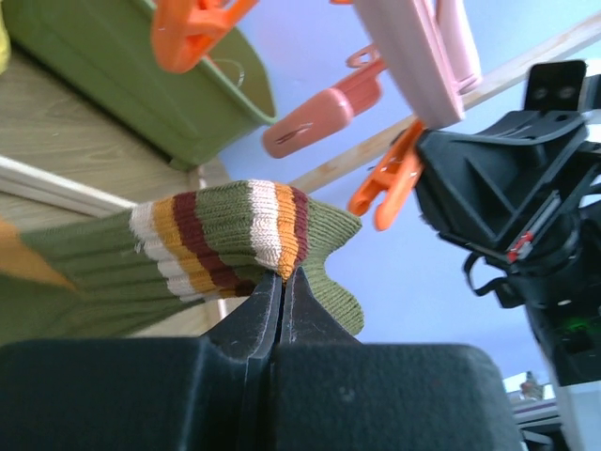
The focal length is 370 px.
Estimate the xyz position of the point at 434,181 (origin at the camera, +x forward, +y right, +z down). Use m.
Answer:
(0.198, 0.071, -0.026)

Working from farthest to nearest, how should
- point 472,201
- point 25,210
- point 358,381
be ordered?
point 25,210
point 472,201
point 358,381

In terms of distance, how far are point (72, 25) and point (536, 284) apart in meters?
0.517

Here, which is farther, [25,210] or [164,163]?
[164,163]

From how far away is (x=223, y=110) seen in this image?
0.501 m

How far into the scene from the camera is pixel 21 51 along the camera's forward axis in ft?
1.416

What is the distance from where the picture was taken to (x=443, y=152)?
0.191 m

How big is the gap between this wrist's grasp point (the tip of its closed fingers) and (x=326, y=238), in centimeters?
2.4

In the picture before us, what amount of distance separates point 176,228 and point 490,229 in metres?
0.174

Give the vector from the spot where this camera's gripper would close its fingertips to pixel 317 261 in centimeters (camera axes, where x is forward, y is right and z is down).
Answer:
(0.9, 1.3, -0.5)

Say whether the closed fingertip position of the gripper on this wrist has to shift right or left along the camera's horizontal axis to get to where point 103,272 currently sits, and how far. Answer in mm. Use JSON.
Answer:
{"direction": "left", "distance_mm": 72}

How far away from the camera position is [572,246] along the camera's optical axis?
24.9 centimetres

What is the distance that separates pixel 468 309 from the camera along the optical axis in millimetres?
697

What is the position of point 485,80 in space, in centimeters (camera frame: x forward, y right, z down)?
(38.2, 19.2, -15.7)

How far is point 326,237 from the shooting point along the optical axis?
0.517 feet

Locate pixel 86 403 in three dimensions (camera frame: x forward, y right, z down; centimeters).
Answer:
(3.0, -1.8, 1.5)

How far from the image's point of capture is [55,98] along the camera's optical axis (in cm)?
44.5

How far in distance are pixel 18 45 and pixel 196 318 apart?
384mm

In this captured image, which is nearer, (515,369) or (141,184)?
(141,184)

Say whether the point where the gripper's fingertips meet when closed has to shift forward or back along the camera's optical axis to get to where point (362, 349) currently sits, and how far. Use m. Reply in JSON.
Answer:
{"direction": "back", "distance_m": 0.116}

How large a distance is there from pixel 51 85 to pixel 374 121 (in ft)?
1.598

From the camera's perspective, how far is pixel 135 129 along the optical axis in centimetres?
51.4

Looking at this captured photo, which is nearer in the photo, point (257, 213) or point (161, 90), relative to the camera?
point (257, 213)

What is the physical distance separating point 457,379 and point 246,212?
0.109 m

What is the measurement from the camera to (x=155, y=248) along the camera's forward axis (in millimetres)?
136

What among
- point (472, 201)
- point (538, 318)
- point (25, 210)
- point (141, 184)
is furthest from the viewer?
point (141, 184)

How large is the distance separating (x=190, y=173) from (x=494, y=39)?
0.539m
